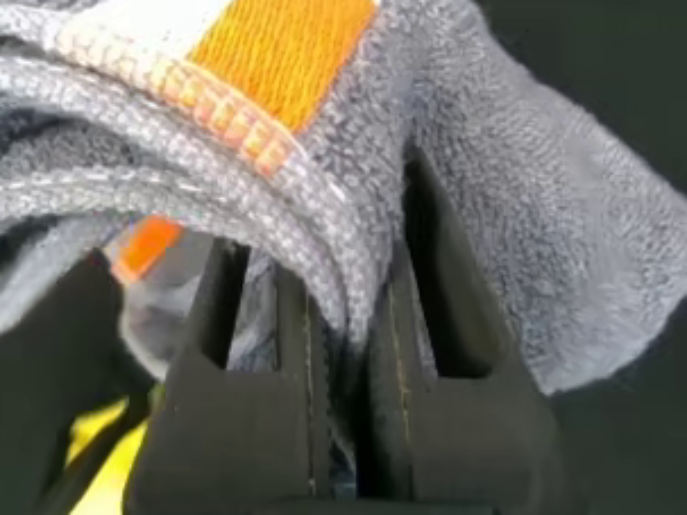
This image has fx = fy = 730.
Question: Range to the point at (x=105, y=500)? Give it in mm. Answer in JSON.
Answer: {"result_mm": 296}

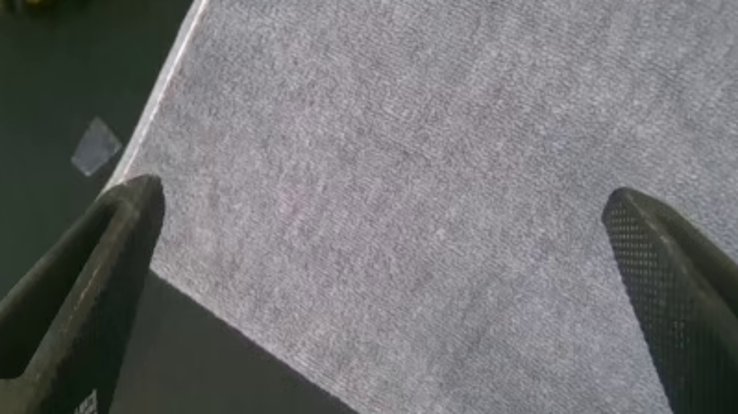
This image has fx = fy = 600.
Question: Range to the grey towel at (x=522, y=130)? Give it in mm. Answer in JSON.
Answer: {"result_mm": 228}

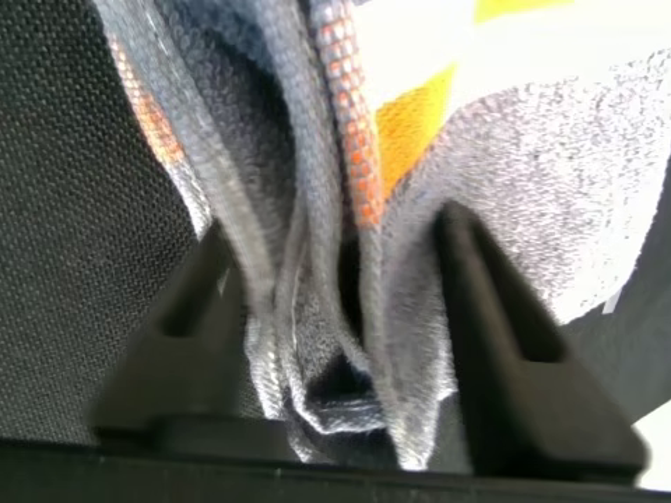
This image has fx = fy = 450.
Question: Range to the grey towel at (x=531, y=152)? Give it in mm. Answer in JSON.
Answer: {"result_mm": 126}

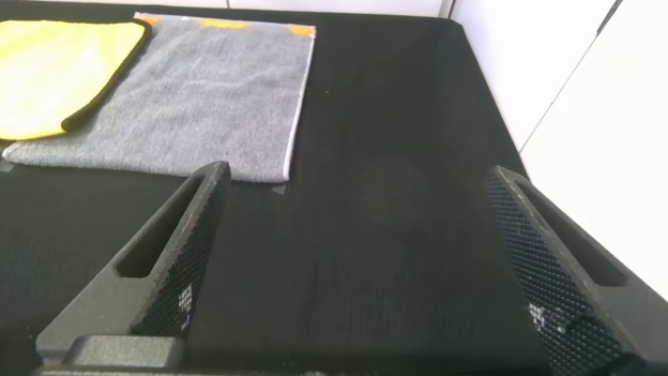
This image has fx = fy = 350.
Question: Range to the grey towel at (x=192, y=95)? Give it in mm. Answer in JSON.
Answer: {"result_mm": 471}

